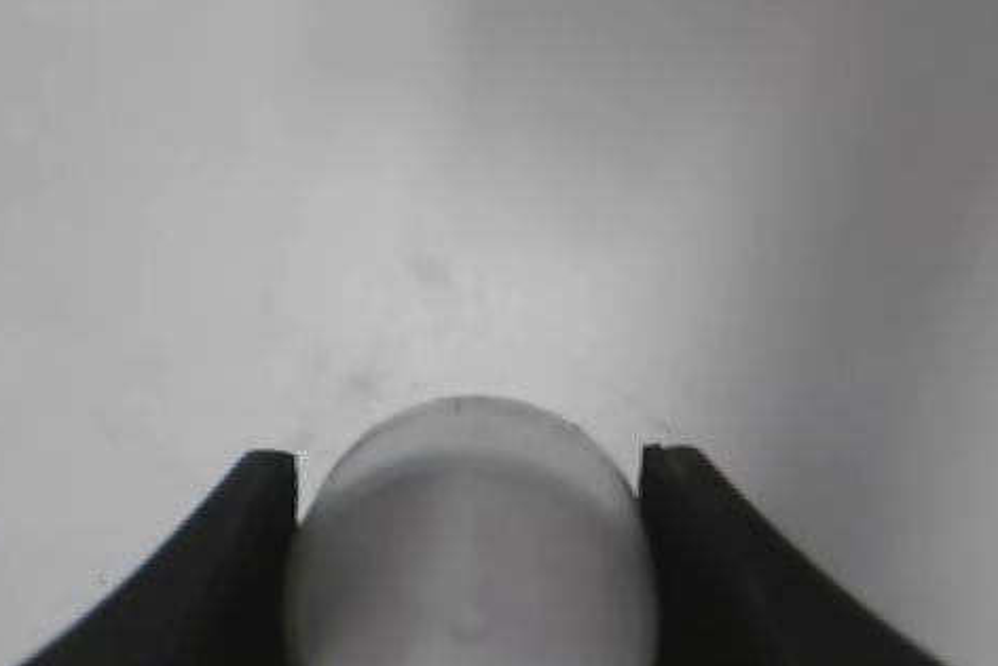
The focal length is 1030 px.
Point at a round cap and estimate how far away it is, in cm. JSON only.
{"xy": [470, 588], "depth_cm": 10.6}
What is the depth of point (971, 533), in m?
0.230
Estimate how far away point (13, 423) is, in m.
0.252
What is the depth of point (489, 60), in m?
0.212
